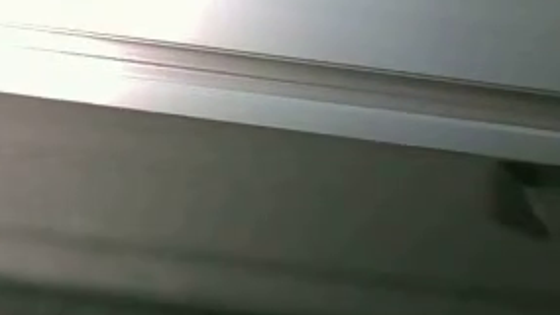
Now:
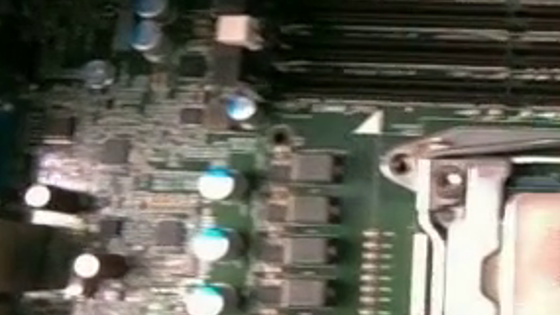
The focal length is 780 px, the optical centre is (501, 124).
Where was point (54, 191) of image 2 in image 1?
out of view
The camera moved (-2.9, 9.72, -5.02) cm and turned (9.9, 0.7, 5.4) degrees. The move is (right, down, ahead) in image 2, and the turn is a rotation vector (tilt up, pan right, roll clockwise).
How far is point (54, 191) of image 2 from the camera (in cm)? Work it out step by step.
In image 1: out of view, so can't triangulate
Depth by eye ≈ 19.1 cm
